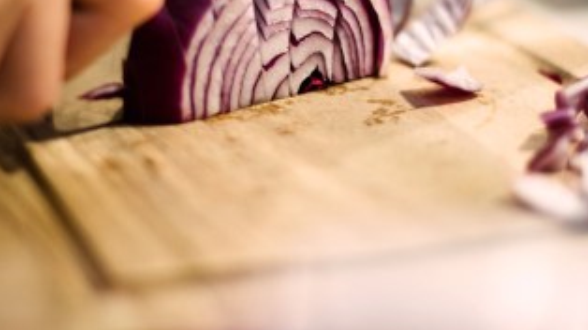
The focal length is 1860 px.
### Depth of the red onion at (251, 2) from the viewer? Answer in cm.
Approximately 50.4 cm.

